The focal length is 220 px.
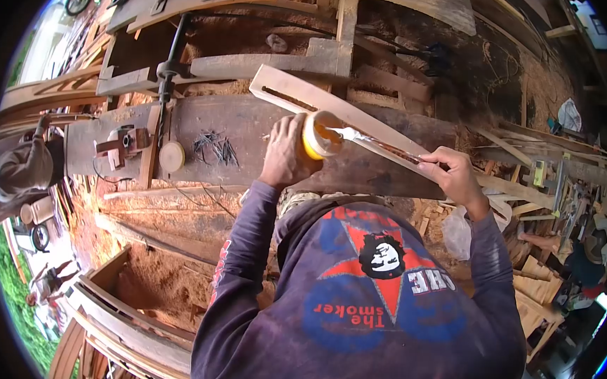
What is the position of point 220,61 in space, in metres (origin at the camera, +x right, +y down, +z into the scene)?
(-0.264, -0.397, 0.545)

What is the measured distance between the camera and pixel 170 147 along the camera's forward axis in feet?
2.004

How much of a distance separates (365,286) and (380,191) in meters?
0.468

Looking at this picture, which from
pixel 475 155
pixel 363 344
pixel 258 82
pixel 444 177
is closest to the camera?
pixel 363 344

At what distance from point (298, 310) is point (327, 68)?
1.954 feet

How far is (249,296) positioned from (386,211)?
33.3 cm

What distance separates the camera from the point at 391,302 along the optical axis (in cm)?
22.0

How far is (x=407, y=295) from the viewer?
0.728ft

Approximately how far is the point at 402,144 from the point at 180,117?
27.84 inches

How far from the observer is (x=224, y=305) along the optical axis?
10.54 inches

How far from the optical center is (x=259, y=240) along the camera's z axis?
398 mm

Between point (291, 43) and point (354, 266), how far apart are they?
133.6 centimetres

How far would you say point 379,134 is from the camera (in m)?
0.538

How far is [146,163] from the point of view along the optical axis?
63.0 centimetres

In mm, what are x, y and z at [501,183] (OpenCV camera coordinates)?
(1167, -48, 873)

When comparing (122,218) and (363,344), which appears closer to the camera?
(363,344)

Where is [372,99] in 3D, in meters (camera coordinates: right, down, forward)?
(0.407, -0.549, 1.177)

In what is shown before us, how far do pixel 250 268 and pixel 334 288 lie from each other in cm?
18.9

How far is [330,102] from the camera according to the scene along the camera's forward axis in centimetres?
52.7

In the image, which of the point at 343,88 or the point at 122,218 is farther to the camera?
the point at 122,218

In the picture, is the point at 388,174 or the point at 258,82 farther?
the point at 388,174

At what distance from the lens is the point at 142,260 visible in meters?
1.468

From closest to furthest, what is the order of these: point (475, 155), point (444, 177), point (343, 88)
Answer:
point (444, 177)
point (343, 88)
point (475, 155)
